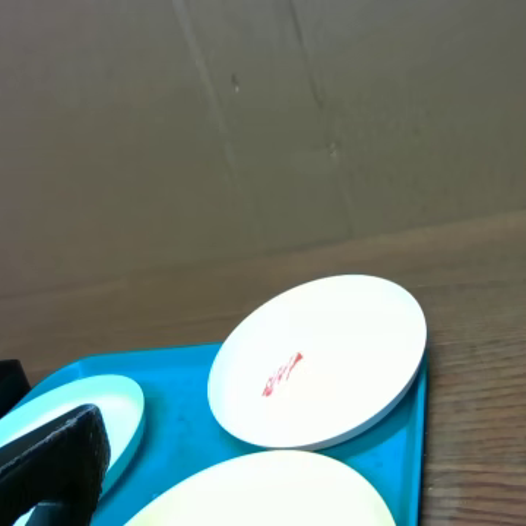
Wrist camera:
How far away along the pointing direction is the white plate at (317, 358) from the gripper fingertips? 26.6 centimetres
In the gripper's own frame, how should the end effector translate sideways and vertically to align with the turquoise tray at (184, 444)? 11.8 centimetres left / 21.8 centimetres down
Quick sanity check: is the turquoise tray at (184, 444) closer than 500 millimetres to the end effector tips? yes
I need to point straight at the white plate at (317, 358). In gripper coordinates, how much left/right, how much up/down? 1.4 centimetres left / 17.5 centimetres down
